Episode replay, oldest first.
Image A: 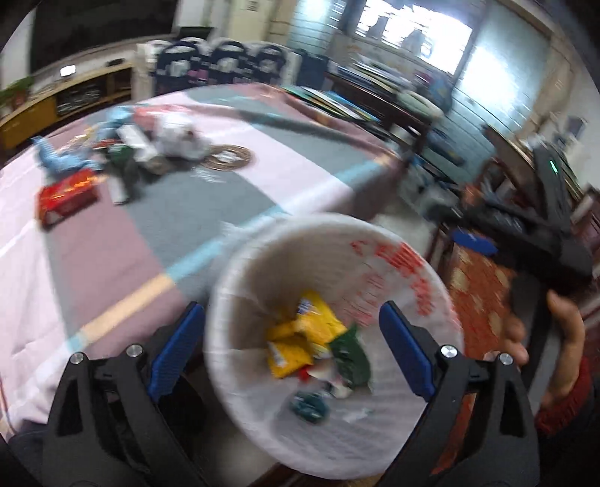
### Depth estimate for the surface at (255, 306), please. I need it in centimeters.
23.3 cm

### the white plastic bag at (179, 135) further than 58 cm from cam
No

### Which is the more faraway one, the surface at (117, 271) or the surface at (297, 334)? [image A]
The surface at (297, 334)

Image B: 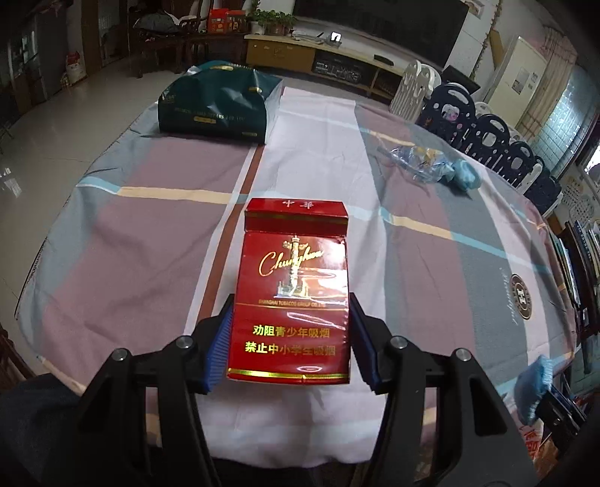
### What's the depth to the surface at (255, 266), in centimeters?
11.3 cm

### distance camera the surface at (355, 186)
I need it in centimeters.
25.8 cm

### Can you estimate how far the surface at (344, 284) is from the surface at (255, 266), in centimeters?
4.5 cm

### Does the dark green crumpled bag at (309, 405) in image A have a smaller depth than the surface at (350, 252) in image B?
No

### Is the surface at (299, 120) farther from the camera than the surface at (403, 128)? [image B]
No

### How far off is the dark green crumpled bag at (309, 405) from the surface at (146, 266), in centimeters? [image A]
25.5 cm

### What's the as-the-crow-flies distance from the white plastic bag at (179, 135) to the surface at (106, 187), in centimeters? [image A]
12.2 cm

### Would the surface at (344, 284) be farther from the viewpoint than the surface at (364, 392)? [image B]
No

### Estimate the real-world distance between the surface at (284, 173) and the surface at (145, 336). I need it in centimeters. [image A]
27.1 cm

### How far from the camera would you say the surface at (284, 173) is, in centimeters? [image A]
32.5 cm

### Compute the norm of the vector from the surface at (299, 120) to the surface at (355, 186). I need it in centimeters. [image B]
15.5 cm

